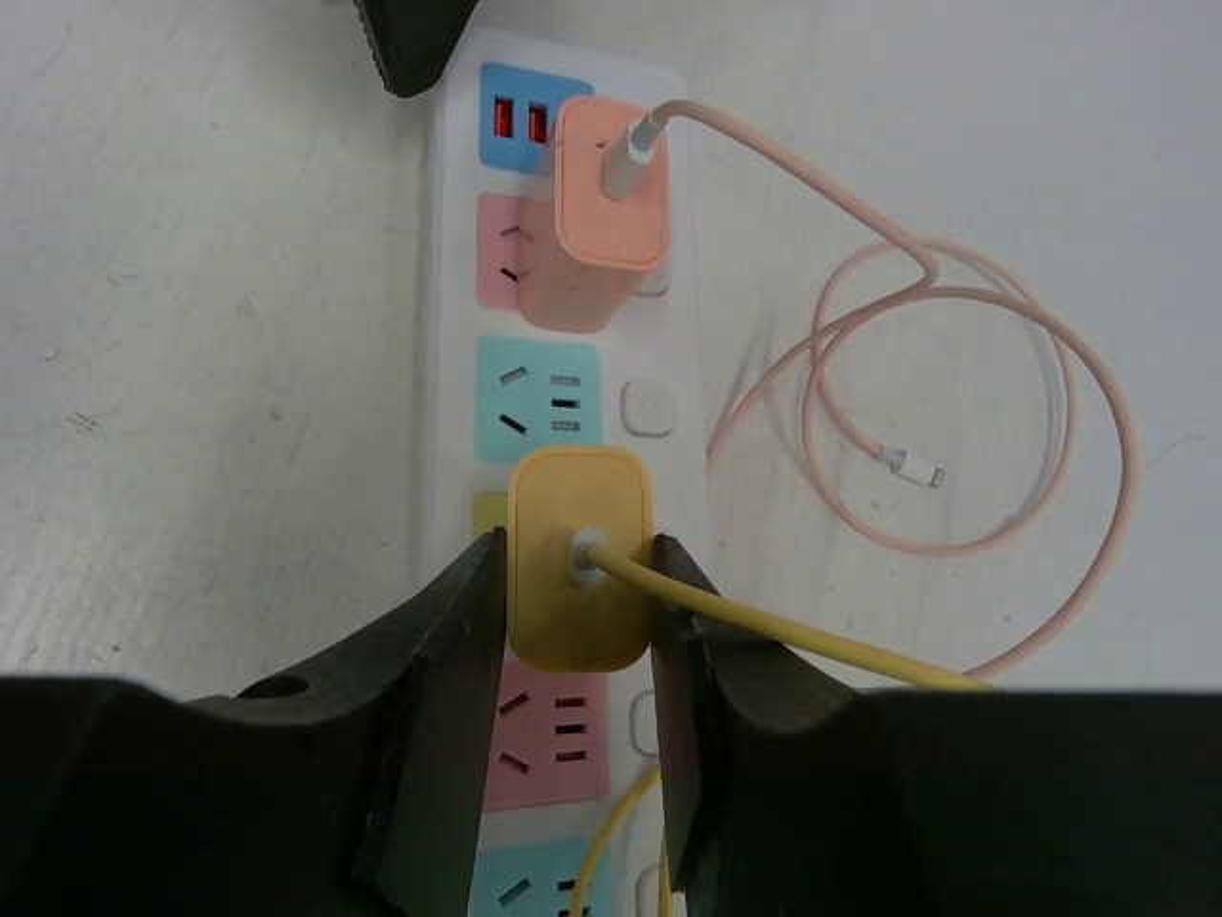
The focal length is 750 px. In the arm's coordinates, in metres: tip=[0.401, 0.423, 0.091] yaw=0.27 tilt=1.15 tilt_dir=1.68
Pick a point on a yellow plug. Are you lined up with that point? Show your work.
Yellow plug: pixel (558, 512)
Spot straight below the gripper: (579, 553)
Error right in the picture ~ -0.007 m
Error up in the picture ~ 0.006 m
Picture right, in the arm's axes = (cos(yaw), sin(yaw)) = (cos(0.27), sin(0.27)) = (0.964, 0.267)
Picture up, in the arm's axes = (-sin(yaw), cos(yaw)) = (-0.267, 0.964)
Move = error right * picture right + error up * picture up = -0.007 * (0.964, 0.267) + 0.006 * (-0.267, 0.964) = (-0.008, 0.004) m
Goal = tip + move = (0.401, 0.423) + (-0.008, 0.004) = (0.393, 0.427) m
Length of the move = sqrt((-0.008)**2 + 0.004**2) = 0.009 m
Lined up (within 0.02 m)? 0.009 < 0.02, so yes
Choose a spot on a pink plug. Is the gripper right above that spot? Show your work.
Pink plug: pixel (608, 218)
Spot straight below the gripper: (579, 553)
Error right in the picture ~ 0.004 m
Error up in the picture ~ 0.075 m
Picture right, in the arm's axes = (cos(yaw), sin(yaw)) = (cos(0.27), sin(0.27)) = (0.964, 0.267)
Picture up, in the arm's axes = (-sin(yaw), cos(yaw)) = (-0.267, 0.964)
Move = error right * picture right + error up * picture up = 0.004 * (0.964, 0.267) + 0.075 * (-0.267, 0.964) = (-0.016, 0.073) m
Goal = tip + move = (0.401, 0.423) + (-0.016, 0.073) = (0.385, 0.496) m
Length of the move = sqrt((-0.016)**2 + 0.073**2) = 0.075 m
Lined up (within 0.02 m)? 0.075 >= 0.02, so no
